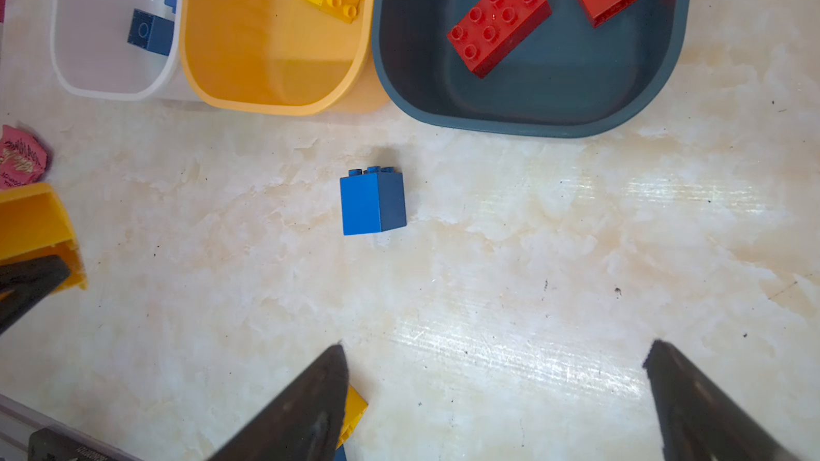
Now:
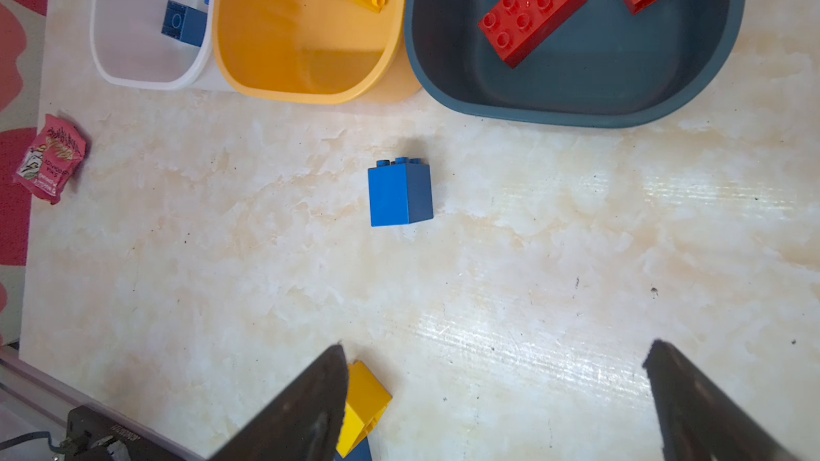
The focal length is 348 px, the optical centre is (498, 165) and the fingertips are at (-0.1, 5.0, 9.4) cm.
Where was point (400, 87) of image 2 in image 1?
[371, 97]
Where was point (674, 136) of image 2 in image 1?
[634, 143]
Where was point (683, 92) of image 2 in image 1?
[637, 100]
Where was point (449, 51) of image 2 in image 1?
[418, 62]
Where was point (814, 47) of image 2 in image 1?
[758, 59]
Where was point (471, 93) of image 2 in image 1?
[441, 103]
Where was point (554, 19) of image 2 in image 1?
[519, 32]
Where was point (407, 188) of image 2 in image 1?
[379, 197]
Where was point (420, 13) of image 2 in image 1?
[387, 26]
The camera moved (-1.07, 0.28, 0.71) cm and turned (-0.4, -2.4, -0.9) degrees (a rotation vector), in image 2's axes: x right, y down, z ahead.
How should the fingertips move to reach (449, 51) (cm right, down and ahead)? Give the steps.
Same point in image 1: (418, 62)
Lens distortion: small, but non-square pixels can throw off triangulation
Depth by eye ≈ 22.8 cm
Right of the camera ≈ -3.2 cm
Down from the camera ≈ -7.0 cm
Offset = (right, down, depth) - fingertips = (-3.2, -7.0, 22.8) - (-0.1, 5.0, 9.4) = (-3.1, -12.0, 13.4) cm
Is that point where the fingertips would close? no
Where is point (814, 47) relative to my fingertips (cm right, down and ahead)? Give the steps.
Same point in image 1: (758, 59)
Lens distortion: small
Corrected for the turn = (758, 59) rotated by (0.4, 2.4, 0.9) degrees = (784, 57)
Parallax in x = 784 - 814 = -30 px
Pixels from centre = 784 - 498 = 286 px
Depth = (focal length * move right - pixels from centre * move ahead) / parallax = (348 * (-1.07) - 286 * 0.71) / (-30) = (-372.36 - 203.06) / (-30) = -575.42 / (-30) = 19.2 cm
Right of the camera ≈ 17.5 cm
Down from the camera ≈ -6.1 cm
Offset = (right, down, depth) - fingertips = (17.5, -6.1, 19.2) - (-0.1, 5.0, 9.4) = (17.6, -11.1, 9.8) cm
Is that point where the fingertips would close? no
